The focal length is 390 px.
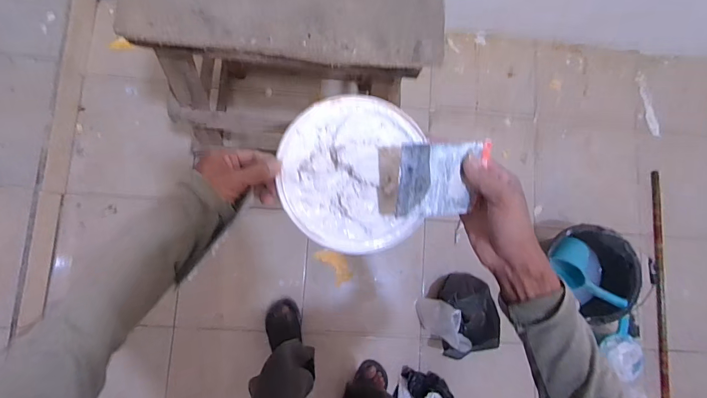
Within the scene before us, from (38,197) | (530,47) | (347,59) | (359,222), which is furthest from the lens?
(530,47)

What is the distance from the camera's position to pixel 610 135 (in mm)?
1489

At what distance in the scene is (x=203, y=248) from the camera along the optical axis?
0.377 m

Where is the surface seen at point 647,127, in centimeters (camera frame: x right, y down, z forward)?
(109.5, -26.6, 145.8)

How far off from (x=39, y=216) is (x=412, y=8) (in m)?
1.289

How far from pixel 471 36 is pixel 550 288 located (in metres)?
1.308

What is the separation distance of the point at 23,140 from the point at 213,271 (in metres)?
0.701

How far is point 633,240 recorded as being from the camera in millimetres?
1464

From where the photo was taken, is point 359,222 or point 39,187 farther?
point 39,187

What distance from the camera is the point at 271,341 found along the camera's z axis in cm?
120.2

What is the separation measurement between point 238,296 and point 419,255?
63.8 centimetres

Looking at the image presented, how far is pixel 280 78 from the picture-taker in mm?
1377

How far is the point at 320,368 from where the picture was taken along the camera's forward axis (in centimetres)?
127.1

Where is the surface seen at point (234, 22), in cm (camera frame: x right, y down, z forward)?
(-15.5, -22.8, 50.6)

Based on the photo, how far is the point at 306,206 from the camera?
1.423ft

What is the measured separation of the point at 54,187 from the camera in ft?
4.087

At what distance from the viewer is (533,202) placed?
1443 mm

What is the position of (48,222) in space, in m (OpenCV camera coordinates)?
(-0.962, 0.074, 1.234)

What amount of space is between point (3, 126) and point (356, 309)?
1268mm

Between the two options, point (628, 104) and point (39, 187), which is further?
point (628, 104)

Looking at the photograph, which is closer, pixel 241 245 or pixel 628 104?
pixel 241 245

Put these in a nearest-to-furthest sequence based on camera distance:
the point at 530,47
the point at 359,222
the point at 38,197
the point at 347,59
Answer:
the point at 359,222
the point at 347,59
the point at 38,197
the point at 530,47

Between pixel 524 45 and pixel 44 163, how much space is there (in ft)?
5.561
